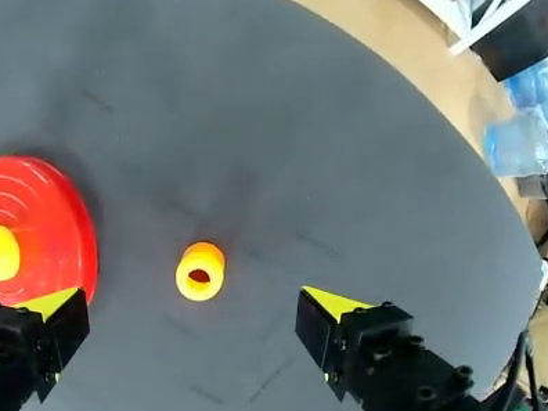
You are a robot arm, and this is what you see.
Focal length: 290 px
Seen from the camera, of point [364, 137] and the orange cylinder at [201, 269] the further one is point [364, 137].
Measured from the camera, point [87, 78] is 20.0 centimetres away.
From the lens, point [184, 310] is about 21.5 centimetres away.
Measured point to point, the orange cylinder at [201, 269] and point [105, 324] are 11.9 centimetres apart.
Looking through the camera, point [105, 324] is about 20.2 centimetres away.
